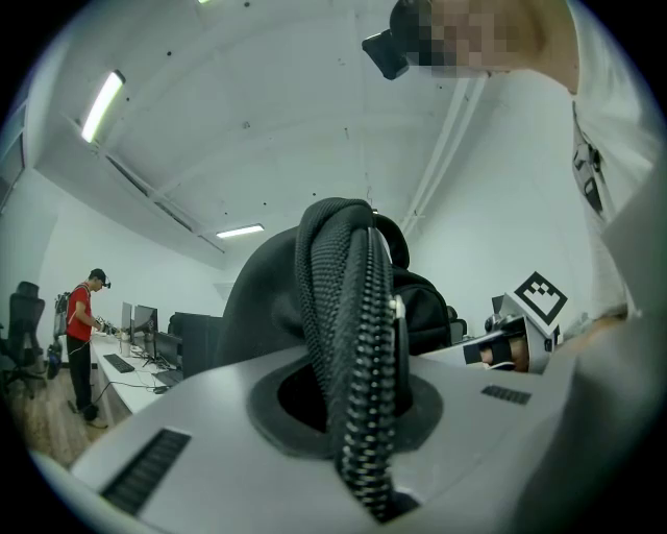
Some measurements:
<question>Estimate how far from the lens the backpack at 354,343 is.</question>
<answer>About 0.07 m</answer>
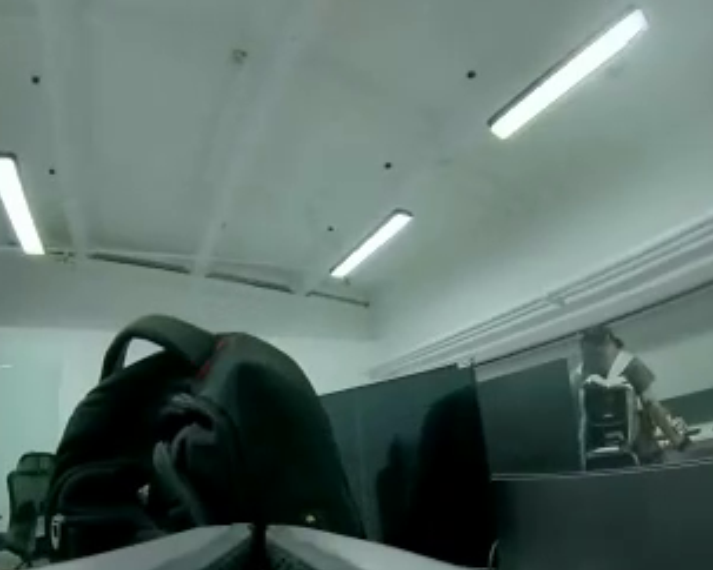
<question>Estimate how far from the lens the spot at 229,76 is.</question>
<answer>About 2.27 m</answer>
